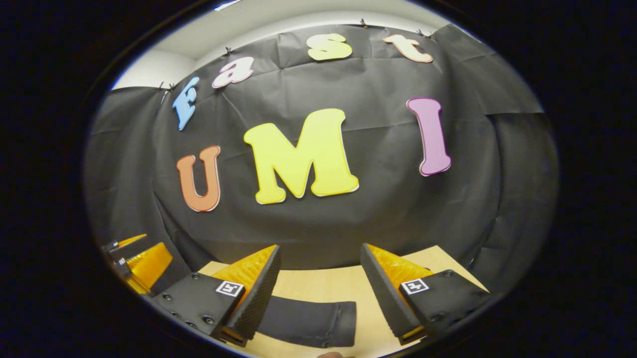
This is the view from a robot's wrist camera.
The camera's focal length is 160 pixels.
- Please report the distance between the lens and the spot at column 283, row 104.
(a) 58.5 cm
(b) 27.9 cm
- (a)
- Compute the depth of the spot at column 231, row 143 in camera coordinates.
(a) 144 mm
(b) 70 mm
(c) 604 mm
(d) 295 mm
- (c)
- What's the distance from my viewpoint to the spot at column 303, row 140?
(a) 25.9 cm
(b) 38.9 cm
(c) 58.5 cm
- (c)
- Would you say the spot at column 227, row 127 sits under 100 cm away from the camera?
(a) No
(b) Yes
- (b)
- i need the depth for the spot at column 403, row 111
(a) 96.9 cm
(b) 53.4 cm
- (b)
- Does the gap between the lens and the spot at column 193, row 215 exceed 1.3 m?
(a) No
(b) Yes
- (a)
